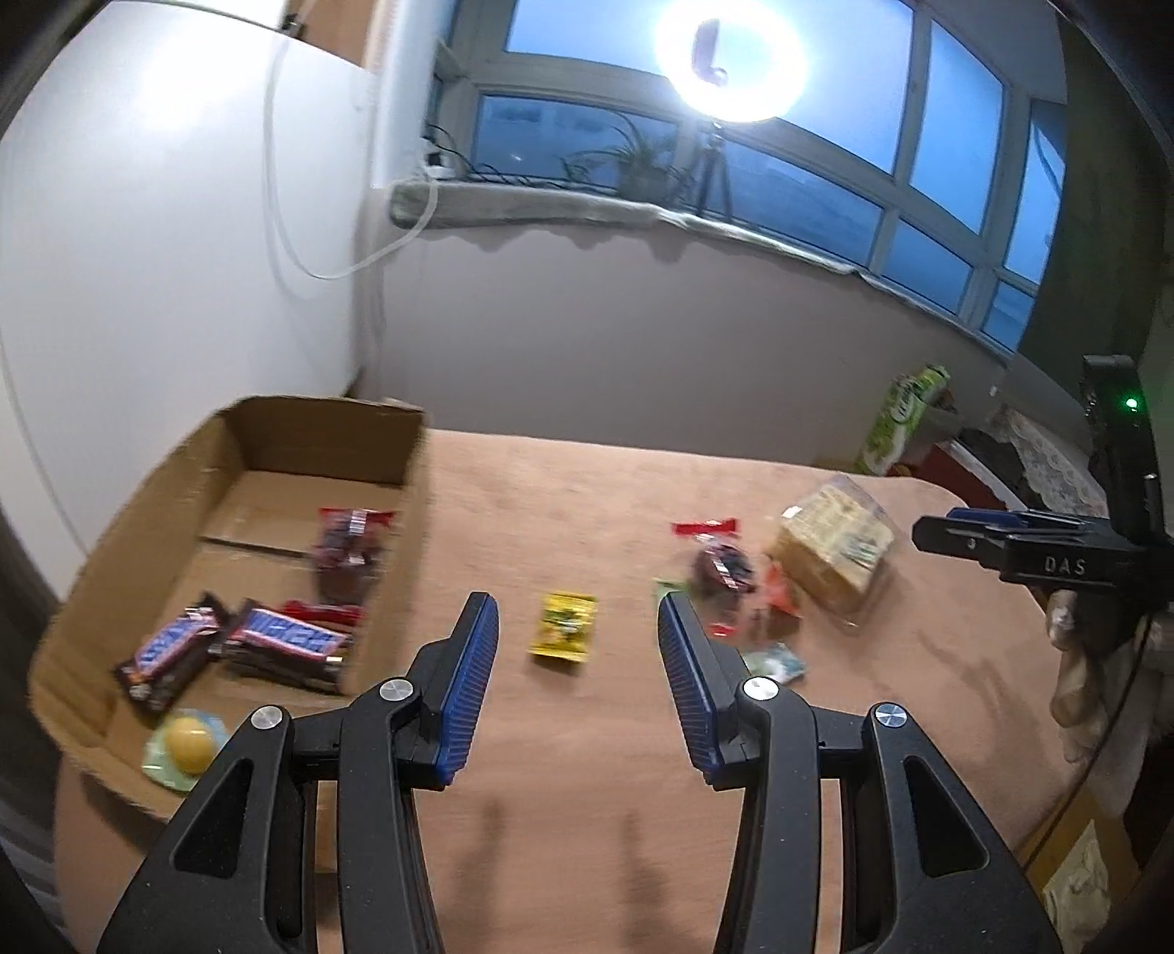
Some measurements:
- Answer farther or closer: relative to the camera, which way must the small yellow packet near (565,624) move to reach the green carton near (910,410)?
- Farther.
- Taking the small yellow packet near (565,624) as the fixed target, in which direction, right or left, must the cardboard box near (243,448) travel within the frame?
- Right.
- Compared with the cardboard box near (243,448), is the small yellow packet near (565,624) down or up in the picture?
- Down.
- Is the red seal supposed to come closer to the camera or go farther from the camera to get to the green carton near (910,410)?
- Farther.
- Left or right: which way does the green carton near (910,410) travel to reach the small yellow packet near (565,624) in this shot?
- Left.
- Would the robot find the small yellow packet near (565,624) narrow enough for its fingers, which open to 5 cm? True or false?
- True.
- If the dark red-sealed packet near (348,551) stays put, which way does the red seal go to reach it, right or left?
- Left.
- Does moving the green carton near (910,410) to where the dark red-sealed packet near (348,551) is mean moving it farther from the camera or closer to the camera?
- Closer.
